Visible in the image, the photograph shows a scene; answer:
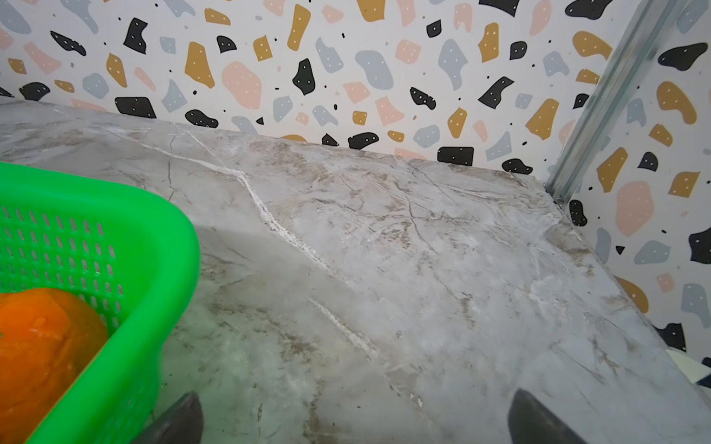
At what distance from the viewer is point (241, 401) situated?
0.183 metres

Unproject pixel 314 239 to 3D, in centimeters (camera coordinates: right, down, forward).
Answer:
(-4.0, 1.6, 30.1)

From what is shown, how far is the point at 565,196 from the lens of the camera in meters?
0.483

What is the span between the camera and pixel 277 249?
0.284m

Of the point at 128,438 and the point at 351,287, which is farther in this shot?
the point at 351,287

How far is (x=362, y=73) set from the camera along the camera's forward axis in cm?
43.5

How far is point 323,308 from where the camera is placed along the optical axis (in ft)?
0.790

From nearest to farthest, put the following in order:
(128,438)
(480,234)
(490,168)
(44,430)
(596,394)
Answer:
(44,430), (128,438), (596,394), (480,234), (490,168)

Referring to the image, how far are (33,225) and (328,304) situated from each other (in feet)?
0.587

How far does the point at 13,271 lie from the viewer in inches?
7.09

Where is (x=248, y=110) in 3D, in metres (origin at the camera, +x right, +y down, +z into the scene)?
(-0.161, -0.156, 0.473)

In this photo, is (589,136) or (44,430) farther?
(589,136)

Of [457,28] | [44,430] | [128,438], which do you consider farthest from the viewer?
[457,28]

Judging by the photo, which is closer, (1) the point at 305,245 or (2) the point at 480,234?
(1) the point at 305,245

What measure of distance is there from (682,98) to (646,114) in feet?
0.131

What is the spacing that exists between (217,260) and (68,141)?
0.948ft

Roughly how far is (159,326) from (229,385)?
0.097 m

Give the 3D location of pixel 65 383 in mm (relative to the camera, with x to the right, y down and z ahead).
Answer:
(-135, 70, 144)

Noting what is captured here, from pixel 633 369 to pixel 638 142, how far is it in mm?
282

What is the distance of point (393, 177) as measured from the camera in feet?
1.364

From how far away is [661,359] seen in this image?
24.2 cm

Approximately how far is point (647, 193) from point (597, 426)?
0.291 meters

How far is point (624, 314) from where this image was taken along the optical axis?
0.899 feet
